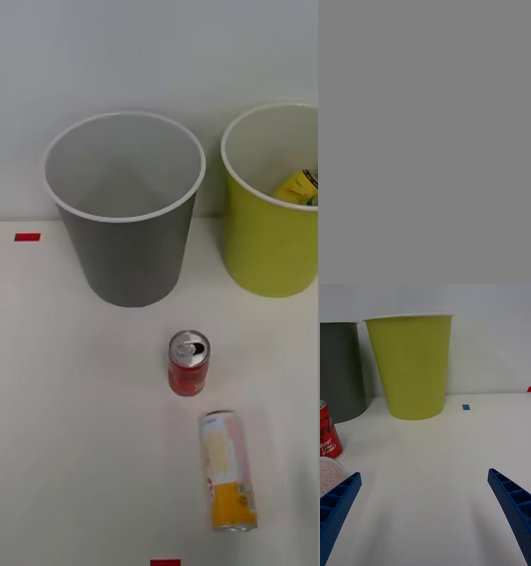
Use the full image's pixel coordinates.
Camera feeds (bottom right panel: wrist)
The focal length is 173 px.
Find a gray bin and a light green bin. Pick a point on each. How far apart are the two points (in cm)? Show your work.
Gray bin: at (340, 370), depth: about 40.0 cm
Light green bin: at (412, 366), depth: about 36.8 cm
Difference across the image: about 17.0 cm
Depth difference = 40.0 - 36.8 = 3.2 cm
Distance = sqrt(difference across the image^2 + depth difference^2) = sqrt(17.0^2 + 3.2^2) = 17.3 cm
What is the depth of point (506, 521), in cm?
20.9
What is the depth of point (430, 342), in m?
0.349
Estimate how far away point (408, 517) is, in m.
0.219
